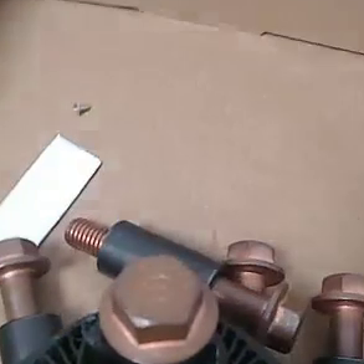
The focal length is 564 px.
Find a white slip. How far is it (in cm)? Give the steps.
Location: (36, 204)
Opposite edges: (11, 190), (55, 226)
Size in pixels = √((55 - 11)² + (226 - 190)²) = 57 px
Real size ≈ 1.9 cm
Depth = focal length · real size / size in pixels = 564 · 1.9 / 57 = 18.8 cm
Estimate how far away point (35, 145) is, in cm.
19.3
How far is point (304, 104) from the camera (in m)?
0.212
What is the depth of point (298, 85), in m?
0.215
